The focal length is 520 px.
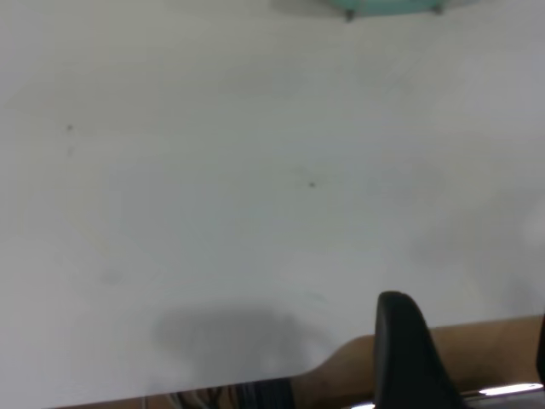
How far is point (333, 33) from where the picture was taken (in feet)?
1.570

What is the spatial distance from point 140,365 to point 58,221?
0.458 feet

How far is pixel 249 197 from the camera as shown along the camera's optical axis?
0.453 meters

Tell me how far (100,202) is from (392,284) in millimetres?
259

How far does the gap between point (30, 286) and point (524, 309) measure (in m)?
0.414

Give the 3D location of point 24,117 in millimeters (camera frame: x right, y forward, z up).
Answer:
(-220, 457, 81)

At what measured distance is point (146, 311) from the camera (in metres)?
0.436

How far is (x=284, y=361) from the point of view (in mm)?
433

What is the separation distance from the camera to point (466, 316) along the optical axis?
1.455 feet

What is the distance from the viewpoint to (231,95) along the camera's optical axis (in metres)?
0.467

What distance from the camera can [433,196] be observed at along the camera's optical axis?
0.458 meters

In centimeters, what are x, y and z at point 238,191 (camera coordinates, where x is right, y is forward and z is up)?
(-3.4, 45.4, 1.7)

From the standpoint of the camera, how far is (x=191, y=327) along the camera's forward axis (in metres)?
0.435

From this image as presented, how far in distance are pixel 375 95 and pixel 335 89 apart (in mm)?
36
